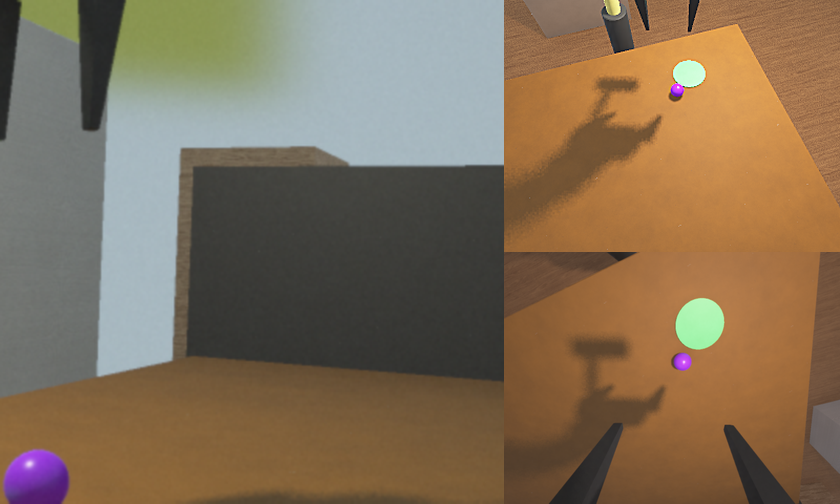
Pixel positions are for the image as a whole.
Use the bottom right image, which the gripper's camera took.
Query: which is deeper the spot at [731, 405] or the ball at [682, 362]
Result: The spot at [731, 405]
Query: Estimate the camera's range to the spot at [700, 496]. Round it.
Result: About 64 centimetres
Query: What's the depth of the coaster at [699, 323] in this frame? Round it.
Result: About 30 centimetres
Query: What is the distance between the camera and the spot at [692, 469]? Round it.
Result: About 55 centimetres
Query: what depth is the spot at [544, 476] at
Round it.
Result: About 57 centimetres
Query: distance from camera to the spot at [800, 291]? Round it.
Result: About 28 centimetres
